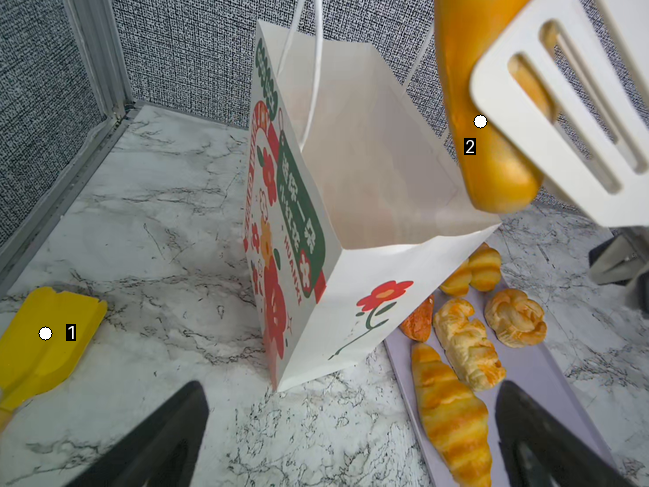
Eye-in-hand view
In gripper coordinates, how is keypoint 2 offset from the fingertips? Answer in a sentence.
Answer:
The arm brings its fingertips to keypoint 2 by translating the gripper 4.4cm right, 7.4cm up and 3.8cm forward.
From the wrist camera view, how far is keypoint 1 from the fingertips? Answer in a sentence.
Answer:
From the fingertips, the distance to keypoint 1 comes to 34.8cm.
